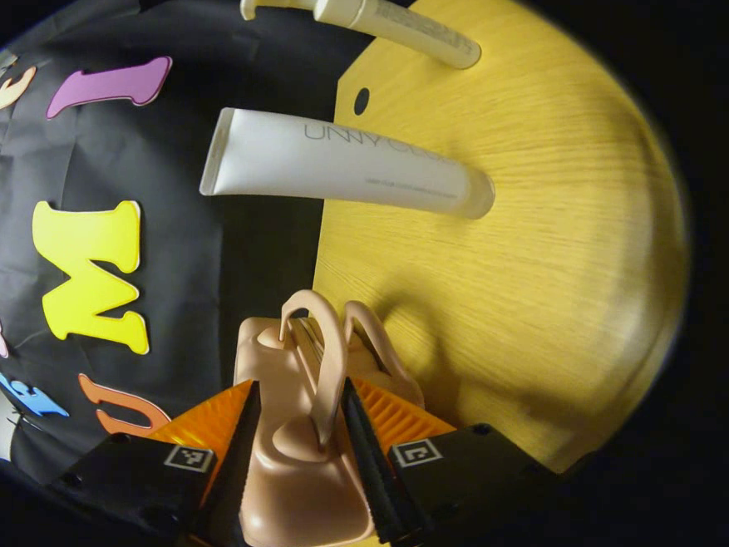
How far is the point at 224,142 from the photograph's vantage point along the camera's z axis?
0.264ft

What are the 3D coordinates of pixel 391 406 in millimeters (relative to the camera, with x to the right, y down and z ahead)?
(15, 64, 100)

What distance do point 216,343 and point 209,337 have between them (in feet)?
0.069

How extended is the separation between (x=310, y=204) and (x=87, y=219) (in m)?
0.463

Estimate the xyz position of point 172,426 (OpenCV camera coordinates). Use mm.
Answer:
(-67, 68, 63)

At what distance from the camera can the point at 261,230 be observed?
1.432 feet

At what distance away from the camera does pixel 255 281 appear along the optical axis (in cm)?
45.2

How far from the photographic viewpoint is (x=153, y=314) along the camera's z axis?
0.386 m

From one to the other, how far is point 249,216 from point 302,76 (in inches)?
14.21

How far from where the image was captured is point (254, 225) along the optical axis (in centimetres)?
42.9

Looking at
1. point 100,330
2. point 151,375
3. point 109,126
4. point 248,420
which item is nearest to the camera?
point 248,420

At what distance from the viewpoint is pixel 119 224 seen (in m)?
0.318

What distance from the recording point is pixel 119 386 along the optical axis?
1.233 feet

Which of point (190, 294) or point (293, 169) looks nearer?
point (293, 169)

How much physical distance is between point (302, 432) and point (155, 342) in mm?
500

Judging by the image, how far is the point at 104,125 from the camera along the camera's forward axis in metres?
0.242

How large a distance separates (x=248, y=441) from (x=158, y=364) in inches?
20.88

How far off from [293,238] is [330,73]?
42.1cm

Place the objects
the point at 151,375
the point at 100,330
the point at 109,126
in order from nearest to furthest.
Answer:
the point at 109,126 < the point at 100,330 < the point at 151,375

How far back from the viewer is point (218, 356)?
1.487ft

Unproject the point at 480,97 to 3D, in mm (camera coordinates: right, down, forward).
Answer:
(103, -151, 148)

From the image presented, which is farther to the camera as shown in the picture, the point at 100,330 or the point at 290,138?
the point at 100,330

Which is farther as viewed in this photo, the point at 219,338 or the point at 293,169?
the point at 219,338
